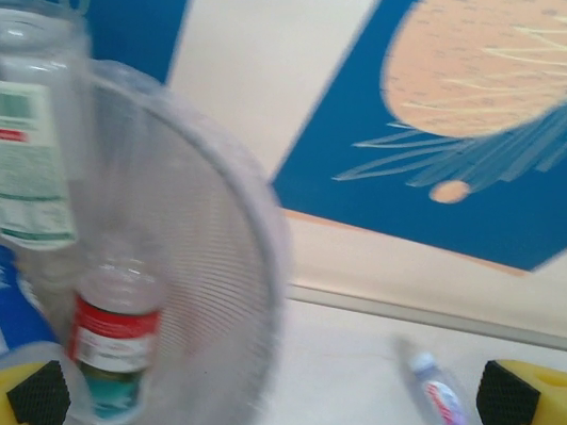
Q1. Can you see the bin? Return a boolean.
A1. True

